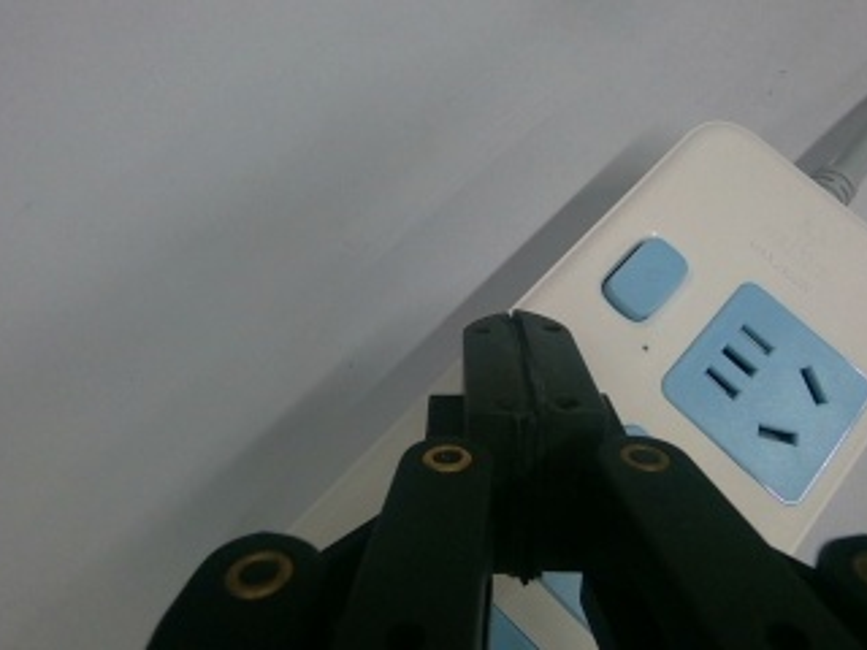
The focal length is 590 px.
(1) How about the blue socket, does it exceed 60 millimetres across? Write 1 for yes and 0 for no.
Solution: 0
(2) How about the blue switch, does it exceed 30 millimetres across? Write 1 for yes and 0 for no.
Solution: 0
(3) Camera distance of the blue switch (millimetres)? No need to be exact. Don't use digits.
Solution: One hundred twenty-two millimetres.
